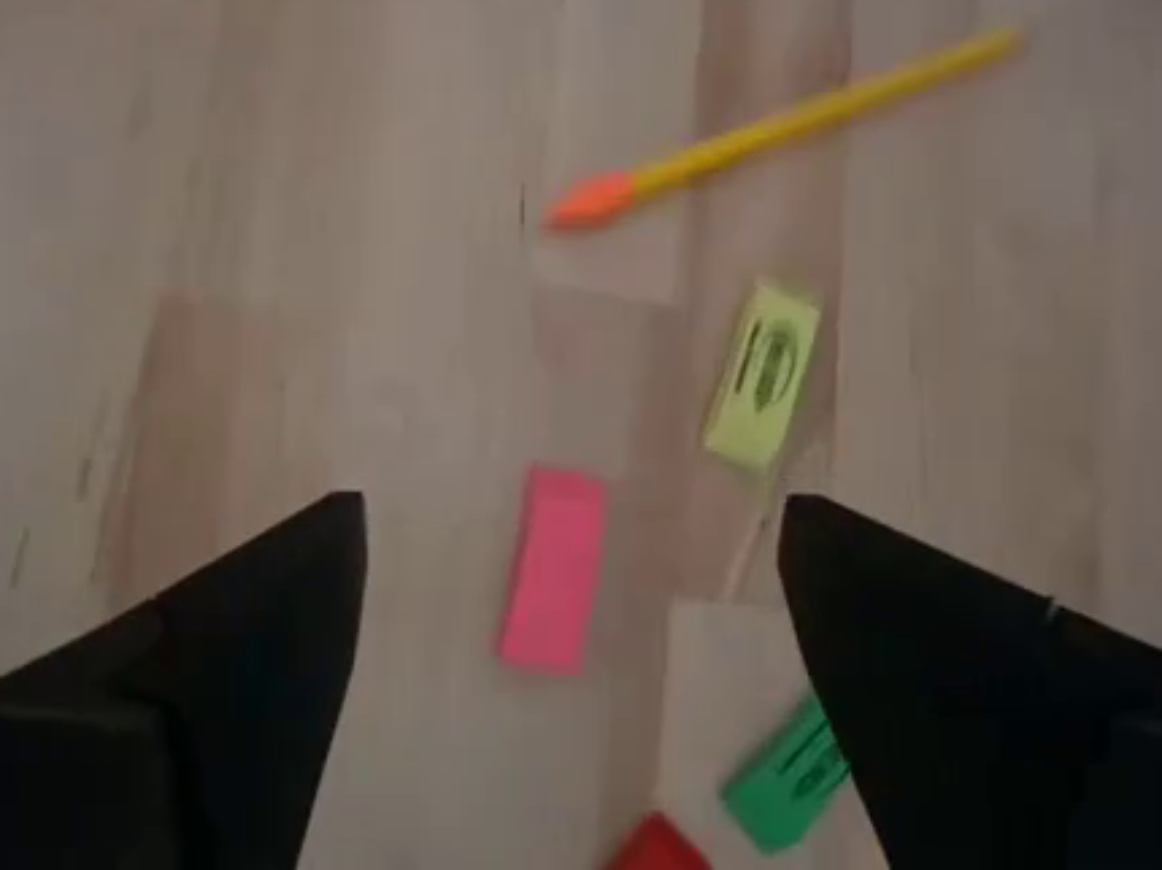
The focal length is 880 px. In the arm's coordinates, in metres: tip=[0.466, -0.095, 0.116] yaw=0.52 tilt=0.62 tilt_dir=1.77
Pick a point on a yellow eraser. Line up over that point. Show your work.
Yellow eraser: pixel (763, 376)
Spot straight below the gripper: (452, 574)
Gap right in the picture: about 0.086 m
Gap up in the picture: about 0.054 m
Picture right, in the arm's axes = (cos(yaw), sin(yaw)) = (cos(0.52), sin(0.52)) = (0.868, 0.497)
Picture up, in the arm's axes = (-sin(yaw), cos(yaw)) = (-0.497, 0.868)
Move = gap right * picture right + gap up * picture up = 0.086 * (0.868, 0.497) + 0.054 * (-0.497, 0.868) = (0.048, 0.090) m
New position = tip + move = (0.466, -0.095) + (0.048, 0.090) = (0.514, -0.005) m
Length of the move = sqrt(0.048^2 + 0.090^2) = 0.102 m
Lined up before moving (within 0.02 m)? 0.102 >= 0.02, so no
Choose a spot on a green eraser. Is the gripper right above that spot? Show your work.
Green eraser: pixel (795, 768)
Spot straight below the gripper: (452, 574)
Gap right in the picture: about 0.093 m
Gap up in the picture: about -0.050 m
Picture right, in the arm's axes = (cos(yaw), sin(yaw)) = (cos(0.52), sin(0.52)) = (0.868, 0.497)
Picture up, in the arm's axes = (-sin(yaw), cos(yaw)) = (-0.497, 0.868)
Move = gap right * picture right + gap up * picture up = 0.093 * (0.868, 0.497) + (-0.050) * (-0.497, 0.868) = (0.106, 0.003) m
New position = tip + move = (0.466, -0.095) + (0.106, 0.003) = (0.572, -0.092) m
Length of the move = sqrt(0.106^2 + 0.003^2) = 0.106 m
Lined up (within 0.02 m)? 0.106 >= 0.02, so no
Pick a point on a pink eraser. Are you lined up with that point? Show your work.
Pink eraser: pixel (558, 563)
Spot straight below the gripper: (452, 574)
Gap right in the picture: about 0.028 m
Gap up in the picture: about 0.002 m
Picture right, in the arm's axes = (cos(yaw), sin(yaw)) = (cos(0.52), sin(0.52)) = (0.868, 0.497)
Picture up, in the arm's axes = (-sin(yaw), cos(yaw)) = (-0.497, 0.868)
Move = gap right * picture right + gap up * picture up = 0.028 * (0.868, 0.497) + 0.002 * (-0.497, 0.868) = (0.023, 0.016) m
New position = tip + move = (0.466, -0.095) + (0.023, 0.016) = (0.489, -0.079) m
Length of the move = sqrt(0.023^2 + 0.016^2) = 0.028 m
Lined up (within 0.02 m)? 0.028 >= 0.02, so no
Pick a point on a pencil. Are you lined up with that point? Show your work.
Pencil: pixel (790, 131)
Spot straight below the gripper: (452, 574)
Gap right in the picture: about 0.097 m
Gap up in the picture: about 0.127 m
Picture right, in the arm's axes = (cos(yaw), sin(yaw)) = (cos(0.52), sin(0.52)) = (0.868, 0.497)
Picture up, in the arm's axes = (-sin(yaw), cos(yaw)) = (-0.497, 0.868)
Move = gap right * picture right + gap up * picture up = 0.097 * (0.868, 0.497) + 0.127 * (-0.497, 0.868) = (0.021, 0.158) m
New position = tip + move = (0.466, -0.095) + (0.021, 0.158) = (0.487, 0.063) m
Length of the move = sqrt(0.021^2 + 0.158^2) = 0.159 m
Lined up (within 0.02 m)? 0.159 >= 0.02, so no
